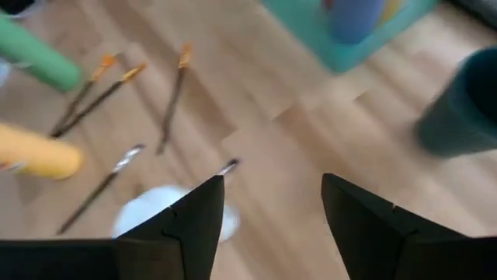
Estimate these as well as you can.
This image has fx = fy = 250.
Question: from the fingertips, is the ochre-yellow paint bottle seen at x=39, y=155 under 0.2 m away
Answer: No.

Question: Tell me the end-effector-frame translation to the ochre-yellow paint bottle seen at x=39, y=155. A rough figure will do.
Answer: Left by 0.26 m, then down by 0.07 m, then forward by 0.17 m.

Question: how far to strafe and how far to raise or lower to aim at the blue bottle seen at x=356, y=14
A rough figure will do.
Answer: Right by 0.09 m, then up by 0.08 m.

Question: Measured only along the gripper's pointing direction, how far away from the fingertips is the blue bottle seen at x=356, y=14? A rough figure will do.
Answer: 0.17 m.

